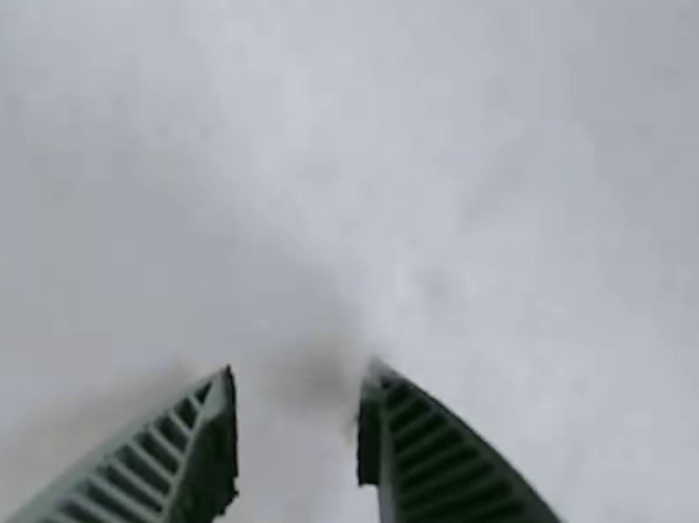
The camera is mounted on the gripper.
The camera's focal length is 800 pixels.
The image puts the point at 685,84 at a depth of 14.7 cm.
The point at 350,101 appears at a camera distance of 14.1 cm.
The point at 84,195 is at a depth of 13.9 cm.
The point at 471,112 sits 14.4 cm from the camera.
